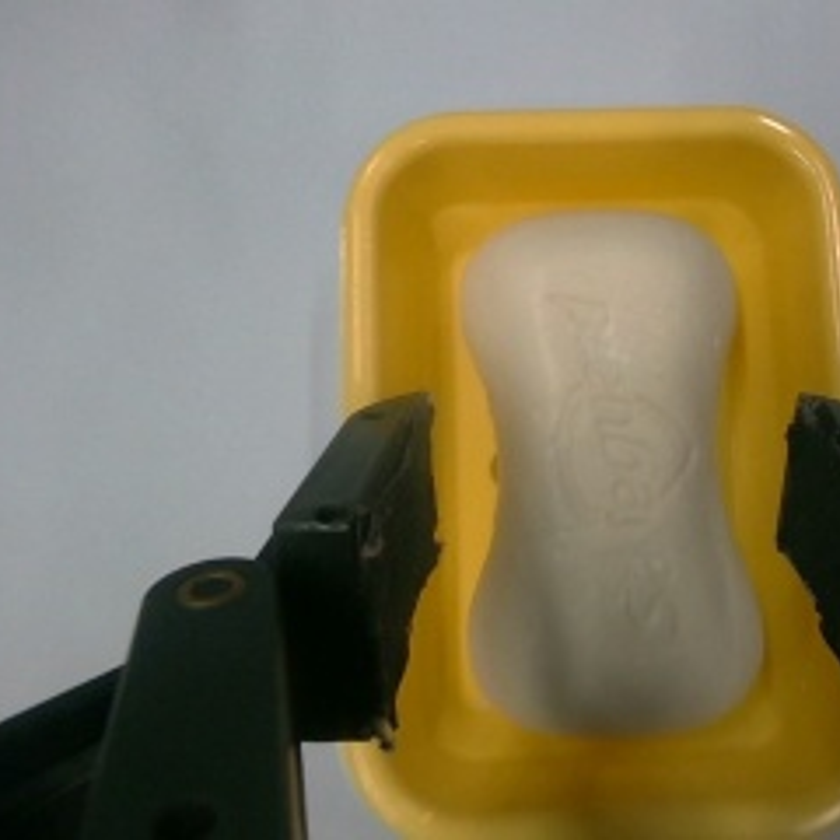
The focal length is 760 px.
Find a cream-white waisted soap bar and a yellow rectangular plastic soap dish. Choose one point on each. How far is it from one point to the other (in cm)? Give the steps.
Cream-white waisted soap bar: pixel (610, 509), depth ≈ 12.4 cm
Yellow rectangular plastic soap dish: pixel (390, 225), depth ≈ 14.5 cm
Offset in the image plane ≈ 6.5 cm
Depth offset = 14.5 - 12.4 = 2.1 cm
Total distance = √(offset in the image plane² + depth offset²) = √(6.5² + 2.1²) = 6.8 cm
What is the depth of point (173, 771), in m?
0.05
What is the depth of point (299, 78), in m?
0.18
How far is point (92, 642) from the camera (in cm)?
16.1
